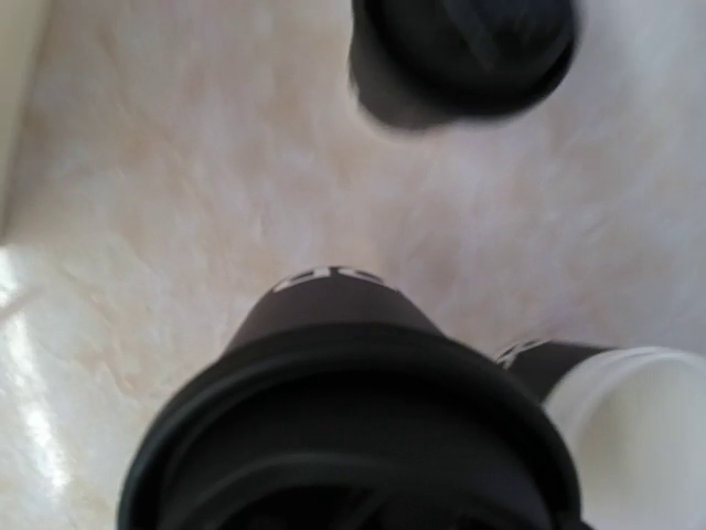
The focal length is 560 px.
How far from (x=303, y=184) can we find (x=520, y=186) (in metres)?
0.124

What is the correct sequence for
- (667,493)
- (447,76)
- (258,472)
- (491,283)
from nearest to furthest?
(258,472) → (447,76) → (667,493) → (491,283)

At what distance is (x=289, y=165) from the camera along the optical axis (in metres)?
0.295

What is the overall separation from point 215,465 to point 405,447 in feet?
0.100

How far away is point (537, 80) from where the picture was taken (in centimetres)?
18.7

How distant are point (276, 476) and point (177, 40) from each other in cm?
26.4

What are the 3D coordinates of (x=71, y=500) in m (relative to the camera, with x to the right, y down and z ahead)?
(-0.157, 0.133, 0.286)

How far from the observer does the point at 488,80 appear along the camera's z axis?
181mm

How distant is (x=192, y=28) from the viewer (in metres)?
0.283

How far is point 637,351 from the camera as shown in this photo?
21.5 cm

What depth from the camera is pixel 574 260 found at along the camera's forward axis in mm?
323

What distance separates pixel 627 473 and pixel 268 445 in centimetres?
17.8

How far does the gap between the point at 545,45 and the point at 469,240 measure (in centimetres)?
14.5

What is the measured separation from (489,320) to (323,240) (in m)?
0.106

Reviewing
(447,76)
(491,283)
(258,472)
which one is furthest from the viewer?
(491,283)

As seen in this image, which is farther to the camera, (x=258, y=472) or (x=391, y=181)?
(x=391, y=181)

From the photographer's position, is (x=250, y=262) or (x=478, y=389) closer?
(x=478, y=389)

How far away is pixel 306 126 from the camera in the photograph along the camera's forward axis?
0.969 ft

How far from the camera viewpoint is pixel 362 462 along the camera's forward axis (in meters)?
0.079

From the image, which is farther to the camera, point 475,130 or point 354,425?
point 475,130

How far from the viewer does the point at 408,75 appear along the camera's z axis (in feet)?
0.612

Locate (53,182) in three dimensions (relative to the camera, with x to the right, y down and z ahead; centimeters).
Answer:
(-15.6, -4.4, 27.7)

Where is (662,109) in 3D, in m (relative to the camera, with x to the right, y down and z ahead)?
(0.202, -0.100, 0.327)
